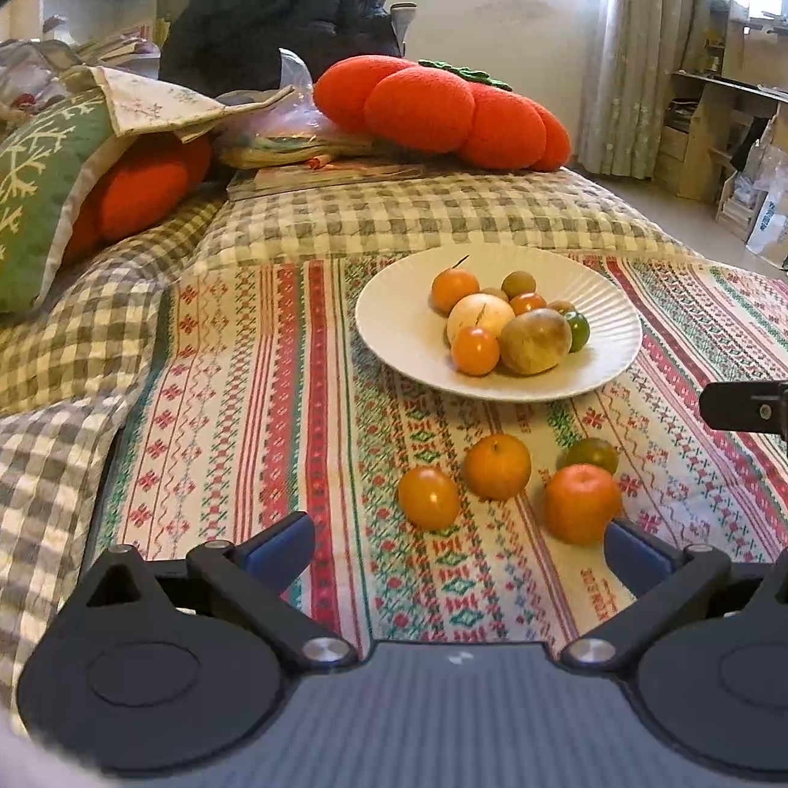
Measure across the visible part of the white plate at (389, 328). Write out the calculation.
True size ≈ 21.2 cm
Opposite edges: (355, 308), (641, 338)
Apparent size = sqrt((641 - 355)^2 + (338 - 308)^2) = 288 px
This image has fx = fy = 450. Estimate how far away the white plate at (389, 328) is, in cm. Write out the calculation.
Depth = focal length * true size / apparent size = 450 * 21.2 / 288 = 33.1 cm
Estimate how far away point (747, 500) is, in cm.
25.6
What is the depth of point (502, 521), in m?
0.249
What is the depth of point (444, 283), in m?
0.342
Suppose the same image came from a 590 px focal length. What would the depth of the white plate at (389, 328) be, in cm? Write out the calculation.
Depth = focal length * true size / apparent size = 590 * 21.2 / 288 = 43.4 cm
